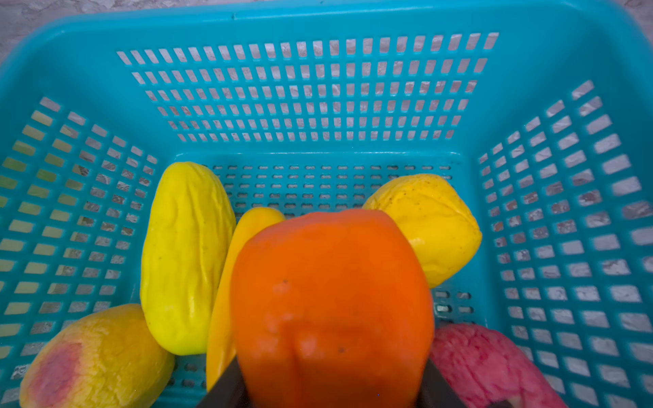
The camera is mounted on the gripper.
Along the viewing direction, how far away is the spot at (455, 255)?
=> approximately 122 millimetres
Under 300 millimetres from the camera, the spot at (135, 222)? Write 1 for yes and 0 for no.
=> 1
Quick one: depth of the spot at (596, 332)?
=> approximately 108 millimetres
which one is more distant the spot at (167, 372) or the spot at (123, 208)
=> the spot at (123, 208)
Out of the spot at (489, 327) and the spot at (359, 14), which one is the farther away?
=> the spot at (489, 327)
